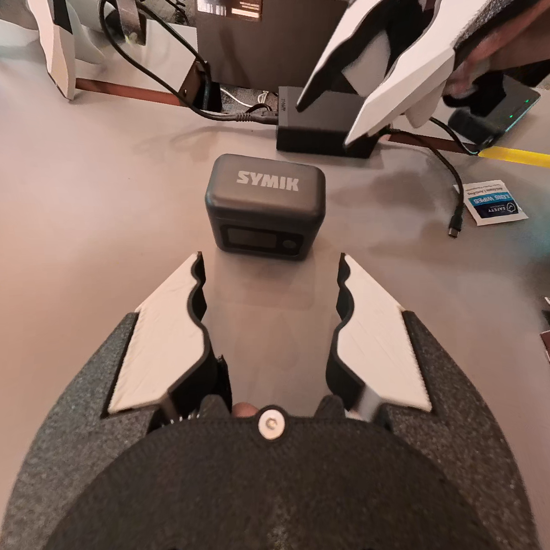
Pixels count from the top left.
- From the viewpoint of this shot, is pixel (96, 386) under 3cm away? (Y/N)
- N
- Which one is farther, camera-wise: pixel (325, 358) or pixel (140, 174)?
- The more distant is pixel (140, 174).
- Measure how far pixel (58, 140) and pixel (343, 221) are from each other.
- approx 28cm
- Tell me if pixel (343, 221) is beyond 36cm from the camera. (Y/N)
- N
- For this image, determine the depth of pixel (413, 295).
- Roughly 19cm from the viewpoint.
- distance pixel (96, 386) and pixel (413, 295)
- About 20cm, straight-line.
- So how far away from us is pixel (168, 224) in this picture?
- Maybe 19cm.
